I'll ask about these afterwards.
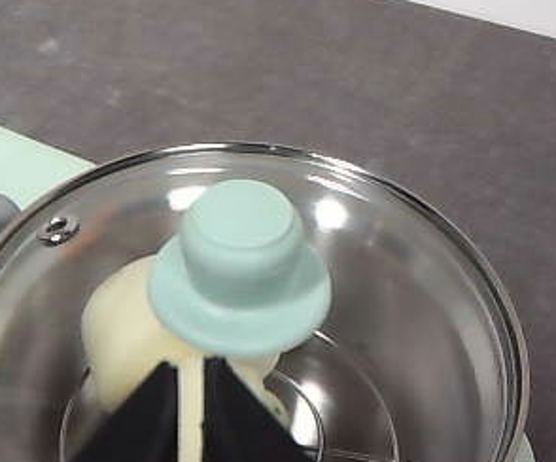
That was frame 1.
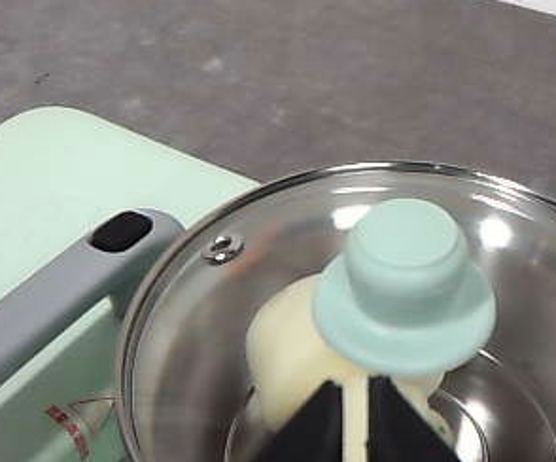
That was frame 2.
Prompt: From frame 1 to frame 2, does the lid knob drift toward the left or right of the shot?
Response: right

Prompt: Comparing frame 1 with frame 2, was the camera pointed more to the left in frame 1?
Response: no

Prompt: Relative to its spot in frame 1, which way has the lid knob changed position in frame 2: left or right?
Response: right

